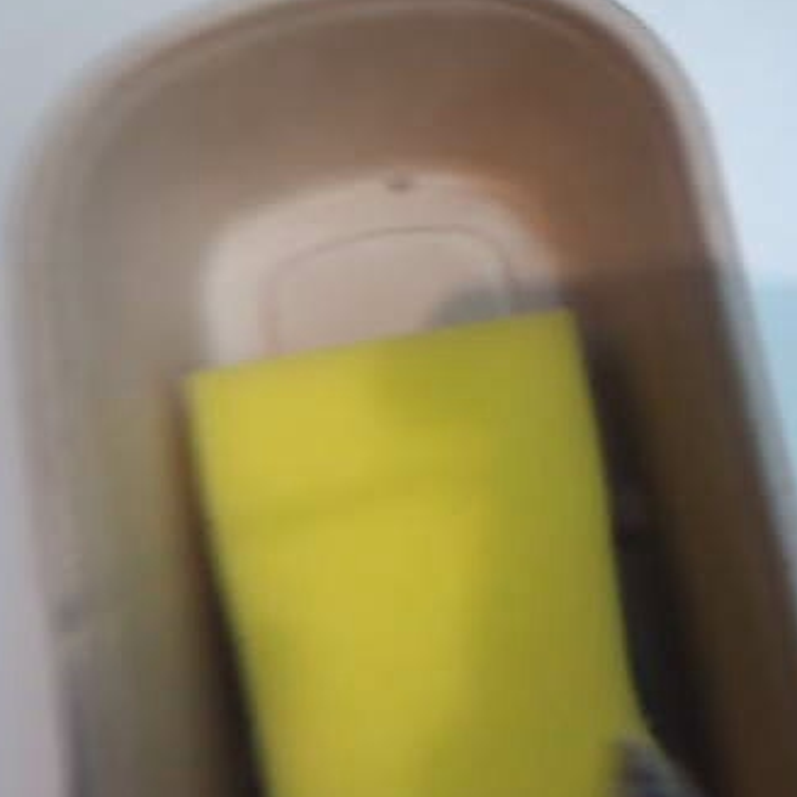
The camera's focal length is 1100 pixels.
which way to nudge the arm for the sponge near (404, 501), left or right right
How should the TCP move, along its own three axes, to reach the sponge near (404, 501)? 2.0 centimeters to the right / 3.9 centimeters down / 7.7 centimeters forward
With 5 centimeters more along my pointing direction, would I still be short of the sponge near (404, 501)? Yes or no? yes
